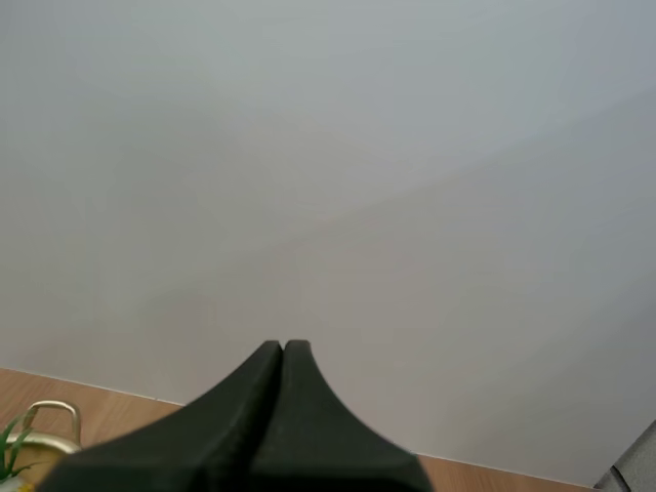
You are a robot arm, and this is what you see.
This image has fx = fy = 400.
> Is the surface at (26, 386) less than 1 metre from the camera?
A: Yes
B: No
A
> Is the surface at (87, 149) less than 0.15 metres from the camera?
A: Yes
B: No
B
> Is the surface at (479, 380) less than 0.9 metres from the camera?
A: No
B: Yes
B
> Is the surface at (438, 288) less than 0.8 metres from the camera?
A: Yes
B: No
A
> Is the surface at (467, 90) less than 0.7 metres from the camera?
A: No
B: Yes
B
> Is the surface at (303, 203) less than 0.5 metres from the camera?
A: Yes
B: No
A
